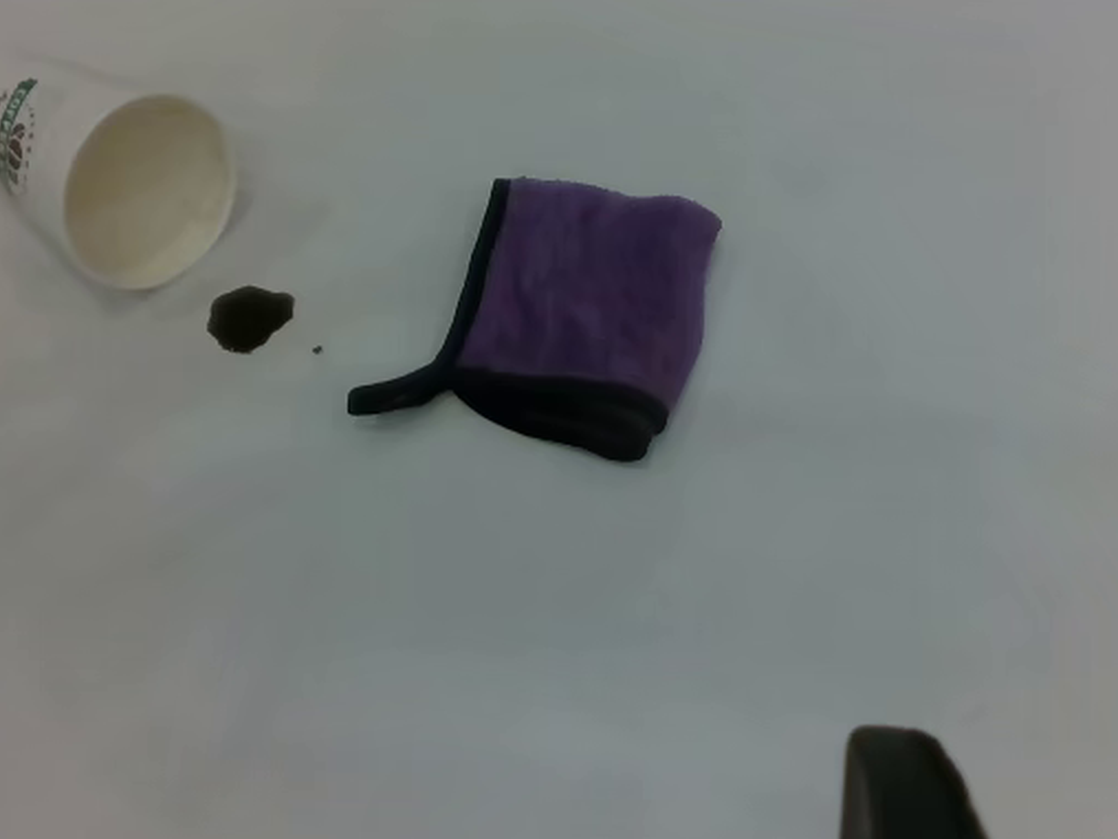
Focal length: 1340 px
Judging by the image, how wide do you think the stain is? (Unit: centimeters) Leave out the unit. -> 3.8
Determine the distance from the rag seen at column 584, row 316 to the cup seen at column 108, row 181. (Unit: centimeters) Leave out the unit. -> 22.2
